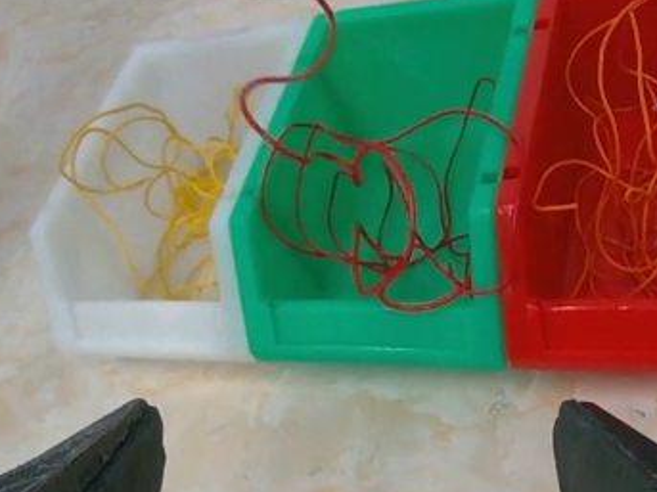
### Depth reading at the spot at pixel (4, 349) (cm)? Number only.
50.7

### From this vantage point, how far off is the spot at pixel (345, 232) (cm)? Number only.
43.8

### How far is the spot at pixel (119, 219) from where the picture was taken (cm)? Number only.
46.8

